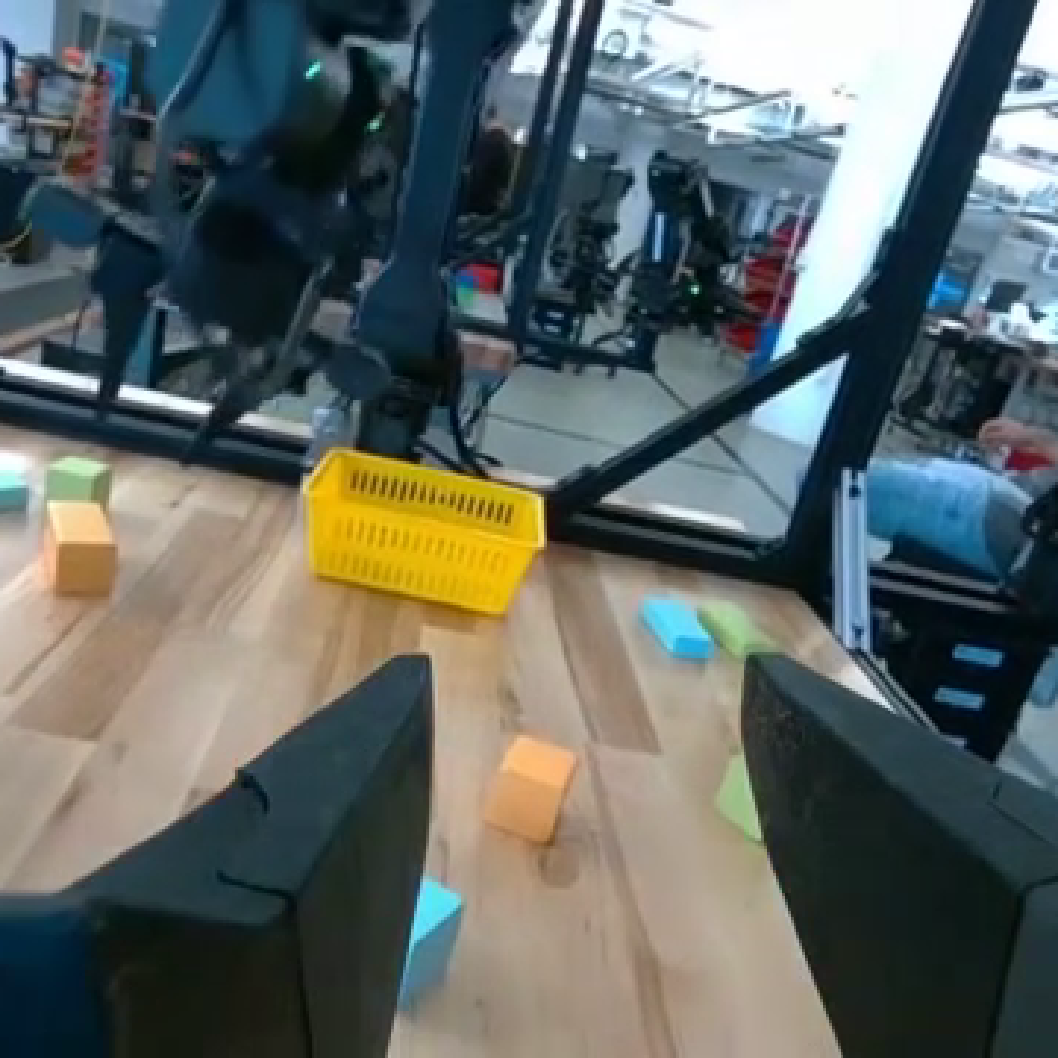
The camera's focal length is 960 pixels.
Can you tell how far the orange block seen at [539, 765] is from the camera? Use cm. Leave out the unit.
40.6
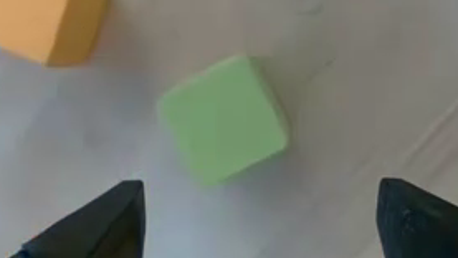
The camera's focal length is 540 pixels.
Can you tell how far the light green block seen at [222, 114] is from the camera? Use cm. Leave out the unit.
15.3
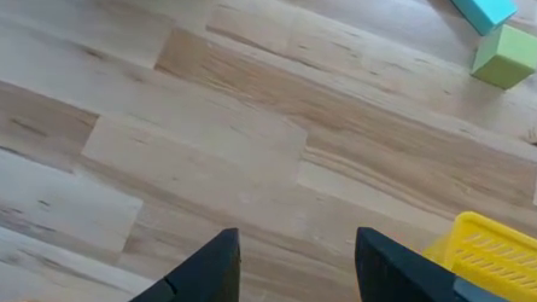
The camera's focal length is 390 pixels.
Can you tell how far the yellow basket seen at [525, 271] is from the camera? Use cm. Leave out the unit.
23.6
